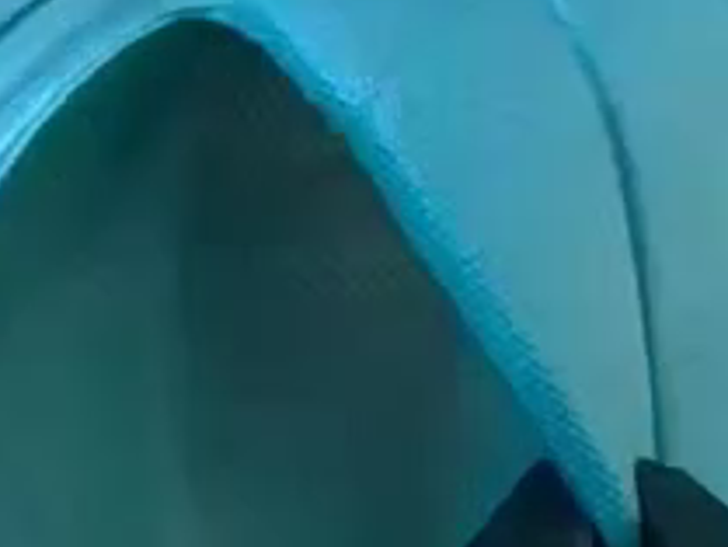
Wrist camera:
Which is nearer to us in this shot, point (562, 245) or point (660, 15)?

point (562, 245)

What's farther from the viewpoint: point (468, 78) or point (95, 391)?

point (95, 391)

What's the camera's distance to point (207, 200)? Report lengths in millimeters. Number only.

131

